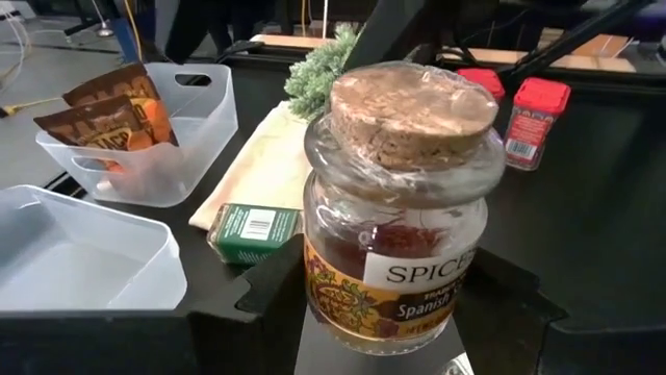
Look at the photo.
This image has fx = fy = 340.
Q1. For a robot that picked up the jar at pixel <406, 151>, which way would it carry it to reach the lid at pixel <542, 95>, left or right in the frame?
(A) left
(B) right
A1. (B)

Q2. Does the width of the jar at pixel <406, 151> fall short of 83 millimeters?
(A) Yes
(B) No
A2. (A)

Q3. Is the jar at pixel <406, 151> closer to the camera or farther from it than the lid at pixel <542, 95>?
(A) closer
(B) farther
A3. (A)

